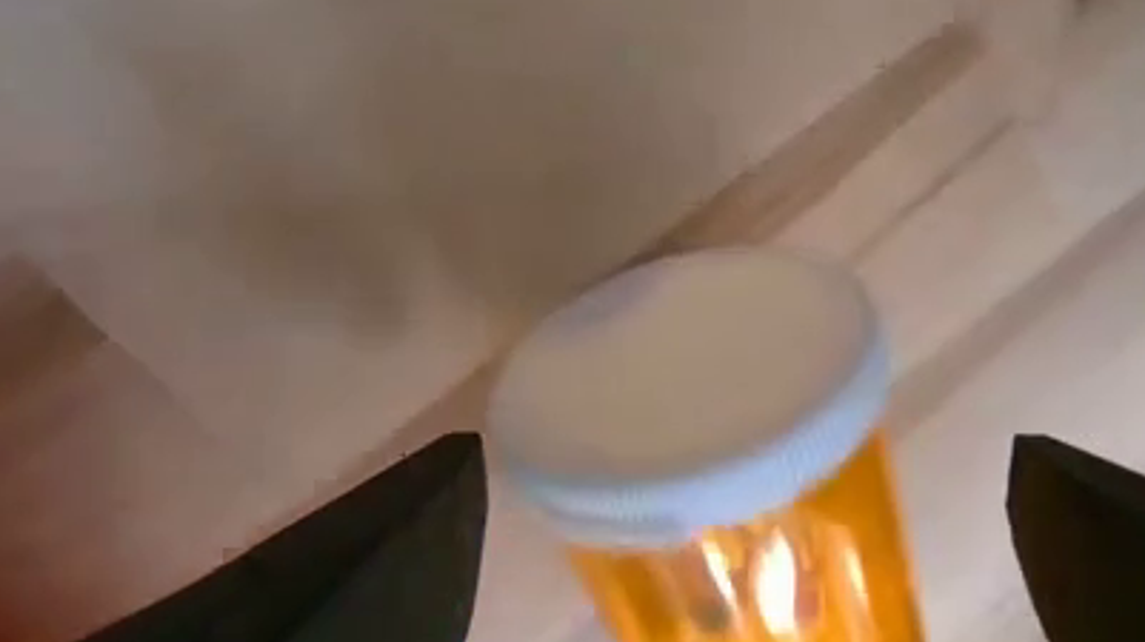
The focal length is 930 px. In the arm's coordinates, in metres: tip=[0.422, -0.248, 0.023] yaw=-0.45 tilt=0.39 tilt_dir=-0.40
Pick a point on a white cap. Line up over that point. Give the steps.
White cap: pixel (692, 392)
Going straight down, the gripper lands at: (765, 463)
Error right in the picture ≈ -0.012 m
Error up in the picture ≈ 0.013 m
Picture right, in the arm's axes = (cos(yaw), sin(yaw)) = (cos(-0.45), sin(-0.45)) = (0.900, -0.435)
Picture up, in the arm's axes = (-sin(yaw), cos(yaw)) = (0.435, 0.900)
Move = error right × picture right + error up × picture up = -0.012 × (0.900, -0.435) + 0.013 × (0.435, 0.900) = (-0.005, 0.017) m
Target = tip + move = (0.422, -0.248) + (-0.005, 0.017) = (0.417, -0.231) m
Distance to move = √((-0.005)² + 0.017²) = 0.018 m
Lined up before the move (within 0.02 m)? 0.018 < 0.02, so yes
